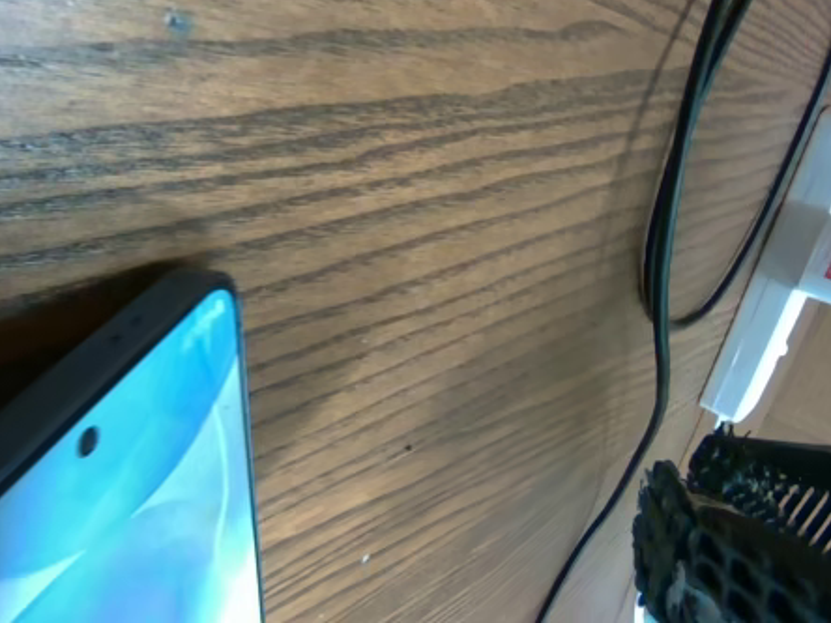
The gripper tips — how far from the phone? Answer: 43 mm
